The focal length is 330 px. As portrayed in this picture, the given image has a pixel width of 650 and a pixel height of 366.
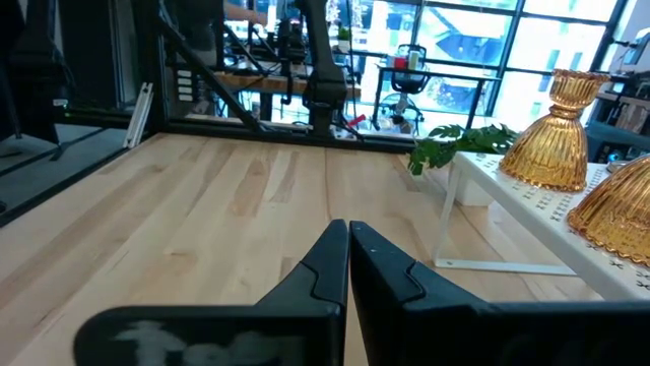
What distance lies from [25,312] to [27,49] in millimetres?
720

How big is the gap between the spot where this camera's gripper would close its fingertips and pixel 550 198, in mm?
215

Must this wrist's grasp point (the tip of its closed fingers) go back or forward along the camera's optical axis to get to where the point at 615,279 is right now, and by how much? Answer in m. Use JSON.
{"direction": "forward", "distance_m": 0.054}

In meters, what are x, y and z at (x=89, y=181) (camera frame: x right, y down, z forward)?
(-0.356, -0.001, 0.500)

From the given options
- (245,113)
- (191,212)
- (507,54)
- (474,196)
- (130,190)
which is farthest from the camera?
(507,54)

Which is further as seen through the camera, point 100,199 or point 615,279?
point 100,199

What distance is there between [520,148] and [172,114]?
2.366 ft

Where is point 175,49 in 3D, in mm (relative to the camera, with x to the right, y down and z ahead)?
(-310, -276, 685)

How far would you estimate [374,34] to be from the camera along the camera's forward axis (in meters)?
3.26

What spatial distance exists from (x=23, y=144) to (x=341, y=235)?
771 millimetres

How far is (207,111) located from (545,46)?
12.780 feet

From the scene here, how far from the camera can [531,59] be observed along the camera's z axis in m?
3.47

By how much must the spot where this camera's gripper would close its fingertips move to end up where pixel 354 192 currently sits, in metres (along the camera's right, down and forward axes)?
(0.042, -0.001, 0.450)

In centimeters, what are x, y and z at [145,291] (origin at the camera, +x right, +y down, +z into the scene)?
(-16.7, 10.2, 30.9)

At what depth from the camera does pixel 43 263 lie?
1.072 feet

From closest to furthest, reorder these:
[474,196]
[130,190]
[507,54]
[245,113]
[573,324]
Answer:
[573,324] → [130,190] → [474,196] → [245,113] → [507,54]

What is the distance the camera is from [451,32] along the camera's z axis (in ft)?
10.94

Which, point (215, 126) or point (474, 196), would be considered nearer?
point (474, 196)

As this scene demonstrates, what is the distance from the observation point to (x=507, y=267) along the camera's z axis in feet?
1.32

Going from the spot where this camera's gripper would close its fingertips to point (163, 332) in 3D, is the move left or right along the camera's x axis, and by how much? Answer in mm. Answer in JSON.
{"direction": "left", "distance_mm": 27}

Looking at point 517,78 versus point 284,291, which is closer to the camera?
point 284,291

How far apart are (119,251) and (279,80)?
140.5cm

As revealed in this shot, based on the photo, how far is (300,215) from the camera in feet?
1.55

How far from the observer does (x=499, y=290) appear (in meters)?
0.36

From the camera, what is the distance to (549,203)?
0.24 metres

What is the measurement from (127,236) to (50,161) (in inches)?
12.06

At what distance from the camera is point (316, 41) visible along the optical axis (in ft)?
2.37
